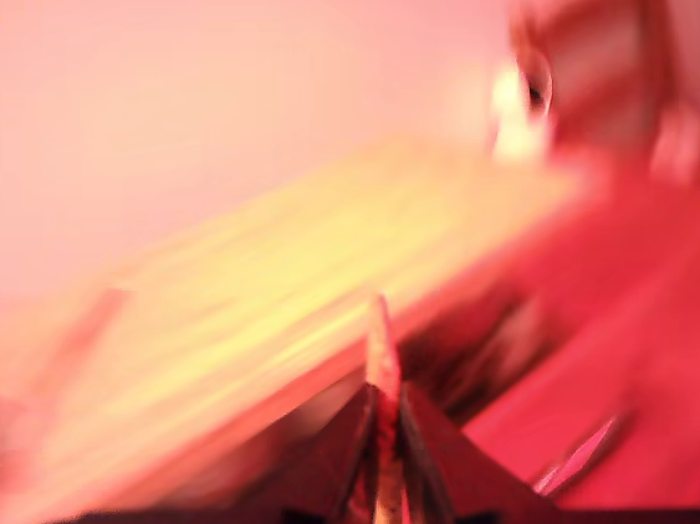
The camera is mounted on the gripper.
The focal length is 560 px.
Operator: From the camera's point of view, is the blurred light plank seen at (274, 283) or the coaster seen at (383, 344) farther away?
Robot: blurred light plank
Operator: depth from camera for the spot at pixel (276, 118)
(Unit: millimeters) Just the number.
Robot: 699
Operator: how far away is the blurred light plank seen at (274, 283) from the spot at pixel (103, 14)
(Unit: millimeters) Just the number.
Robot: 345
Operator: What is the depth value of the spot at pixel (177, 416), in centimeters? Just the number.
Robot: 30.8
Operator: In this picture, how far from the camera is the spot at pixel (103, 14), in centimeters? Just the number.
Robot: 56.5
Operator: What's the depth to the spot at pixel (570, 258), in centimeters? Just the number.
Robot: 60.1
